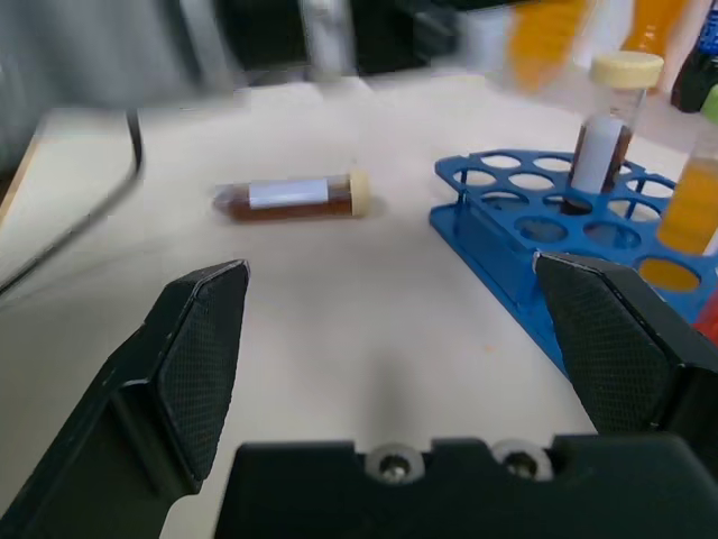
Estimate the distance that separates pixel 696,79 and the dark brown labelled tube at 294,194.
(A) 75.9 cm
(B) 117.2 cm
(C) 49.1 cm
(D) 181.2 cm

(C) 49.1 cm

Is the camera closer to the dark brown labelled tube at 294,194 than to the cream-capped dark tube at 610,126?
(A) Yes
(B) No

(B) No

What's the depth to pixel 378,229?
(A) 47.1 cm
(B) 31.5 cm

(B) 31.5 cm

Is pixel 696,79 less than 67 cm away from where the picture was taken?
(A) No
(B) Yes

(B) Yes

